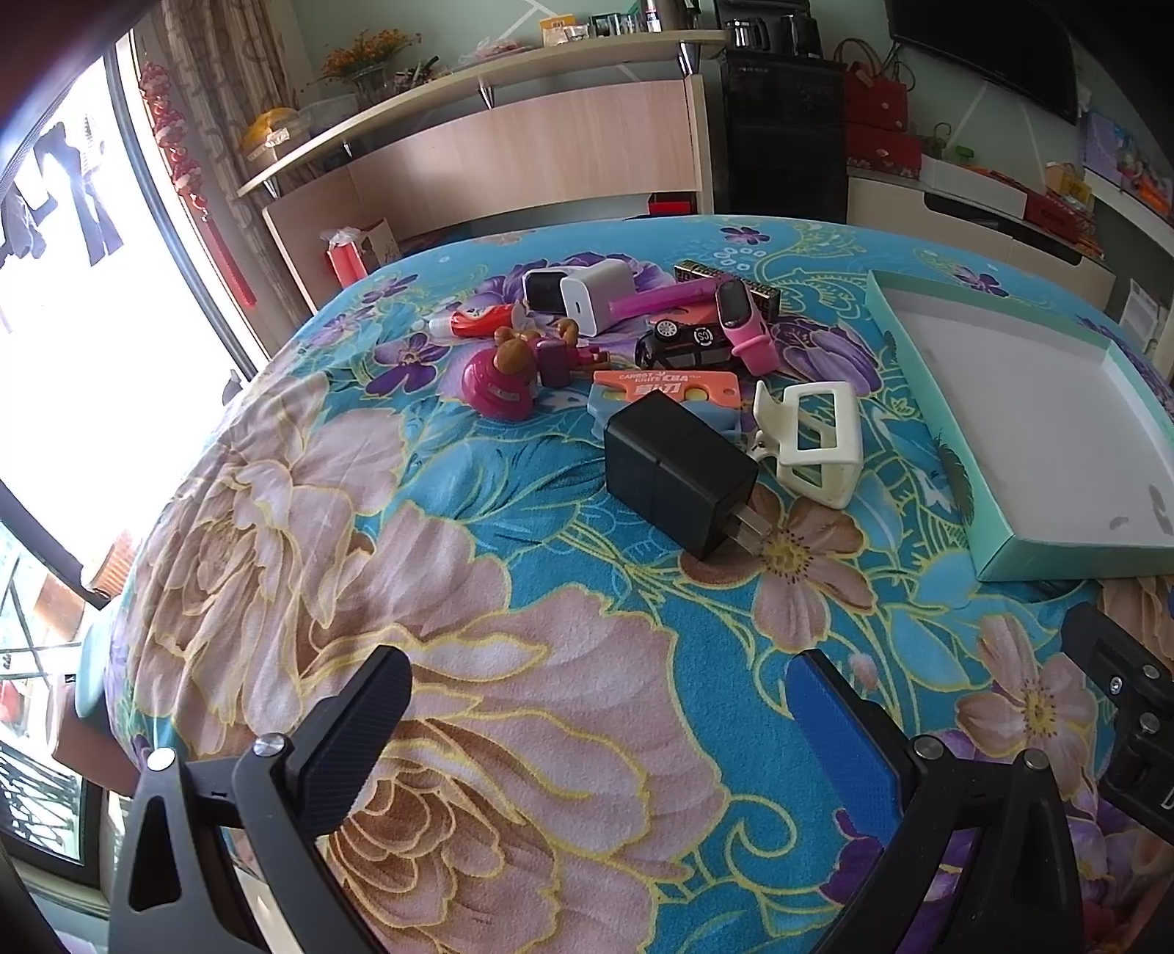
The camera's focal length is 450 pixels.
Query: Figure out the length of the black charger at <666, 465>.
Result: ~6.9 centimeters
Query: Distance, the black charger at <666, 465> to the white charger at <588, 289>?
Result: ~16.6 centimeters
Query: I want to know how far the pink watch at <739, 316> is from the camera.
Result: ~19.8 centimeters
